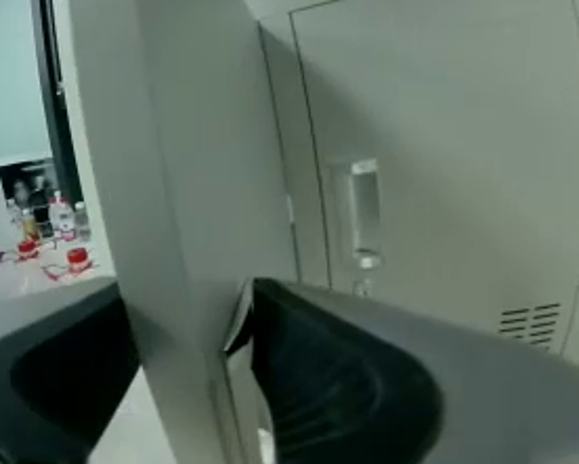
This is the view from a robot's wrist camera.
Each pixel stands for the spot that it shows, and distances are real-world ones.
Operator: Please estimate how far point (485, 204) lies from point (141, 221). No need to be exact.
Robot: 30 centimeters
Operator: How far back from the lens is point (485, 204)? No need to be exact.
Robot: 29 centimeters
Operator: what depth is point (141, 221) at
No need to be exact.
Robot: 9 centimeters
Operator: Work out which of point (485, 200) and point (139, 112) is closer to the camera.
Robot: Point (139, 112)
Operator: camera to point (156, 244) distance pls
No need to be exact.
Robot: 9 centimeters
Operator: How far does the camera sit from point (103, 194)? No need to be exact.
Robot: 8 centimeters
